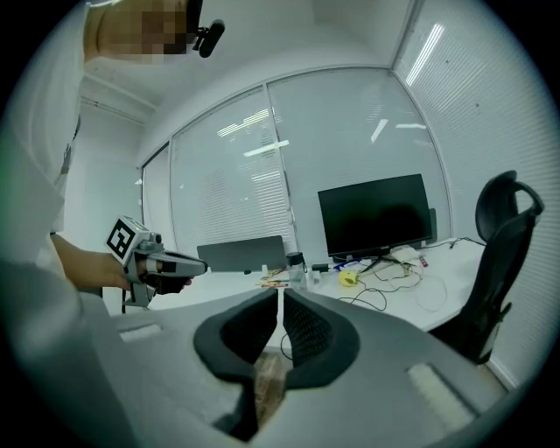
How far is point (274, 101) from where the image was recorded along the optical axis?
0.895m

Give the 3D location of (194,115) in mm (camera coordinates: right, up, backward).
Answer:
(-998, 1232, -1102)

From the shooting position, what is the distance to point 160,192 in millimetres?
1351

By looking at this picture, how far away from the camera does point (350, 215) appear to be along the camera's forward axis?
2.133 ft

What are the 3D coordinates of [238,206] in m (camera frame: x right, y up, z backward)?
(-0.338, 0.132, -1.002)

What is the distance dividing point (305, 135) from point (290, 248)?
2.721ft

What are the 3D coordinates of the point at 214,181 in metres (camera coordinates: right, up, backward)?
(-0.585, 0.363, -1.058)

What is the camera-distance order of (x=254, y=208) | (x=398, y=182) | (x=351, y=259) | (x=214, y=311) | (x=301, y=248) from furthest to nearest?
(x=254, y=208) → (x=301, y=248) → (x=351, y=259) → (x=398, y=182) → (x=214, y=311)

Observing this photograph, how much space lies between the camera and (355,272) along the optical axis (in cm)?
53.0

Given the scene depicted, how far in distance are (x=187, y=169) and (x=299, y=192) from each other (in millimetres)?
1190

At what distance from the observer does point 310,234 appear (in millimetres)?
863

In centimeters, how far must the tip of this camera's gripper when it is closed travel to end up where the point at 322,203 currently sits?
65.5

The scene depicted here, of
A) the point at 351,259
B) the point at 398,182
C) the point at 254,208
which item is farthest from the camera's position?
the point at 254,208

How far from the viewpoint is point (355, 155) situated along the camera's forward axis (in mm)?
767

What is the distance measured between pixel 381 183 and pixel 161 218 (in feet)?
7.242

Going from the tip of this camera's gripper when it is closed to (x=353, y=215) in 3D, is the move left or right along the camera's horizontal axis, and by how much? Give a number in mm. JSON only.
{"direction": "right", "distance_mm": 385}

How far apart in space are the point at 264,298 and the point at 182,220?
1.481m

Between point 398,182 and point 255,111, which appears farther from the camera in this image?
point 255,111

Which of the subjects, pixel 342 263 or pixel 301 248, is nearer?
pixel 342 263

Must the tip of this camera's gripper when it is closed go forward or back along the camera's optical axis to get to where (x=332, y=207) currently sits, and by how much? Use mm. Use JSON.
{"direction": "forward", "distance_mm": 575}

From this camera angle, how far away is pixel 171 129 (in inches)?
50.79

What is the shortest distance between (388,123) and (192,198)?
1795 mm

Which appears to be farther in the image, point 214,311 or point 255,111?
point 255,111

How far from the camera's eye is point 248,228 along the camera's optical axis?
38.76 inches

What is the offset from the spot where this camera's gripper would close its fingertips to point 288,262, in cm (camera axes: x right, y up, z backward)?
(3.5, -10.6, -41.1)

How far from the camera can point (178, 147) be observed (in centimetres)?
120.0

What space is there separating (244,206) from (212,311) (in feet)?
3.205
